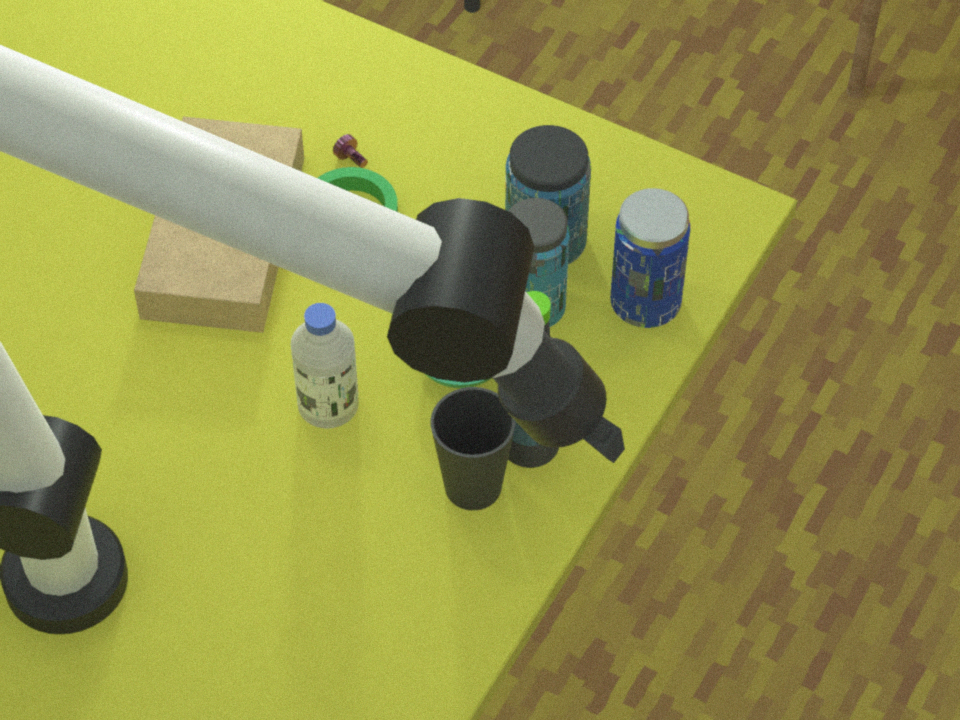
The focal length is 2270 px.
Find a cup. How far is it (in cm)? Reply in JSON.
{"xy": [472, 434], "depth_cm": 222.1}
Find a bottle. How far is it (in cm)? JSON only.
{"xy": [324, 368], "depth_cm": 219.8}
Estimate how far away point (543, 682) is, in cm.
315.9
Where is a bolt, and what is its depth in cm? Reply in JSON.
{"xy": [349, 150], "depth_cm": 247.0}
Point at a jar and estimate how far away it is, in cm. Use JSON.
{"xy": [650, 258], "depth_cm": 225.4}
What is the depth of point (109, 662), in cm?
212.9
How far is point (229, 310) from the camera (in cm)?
232.6
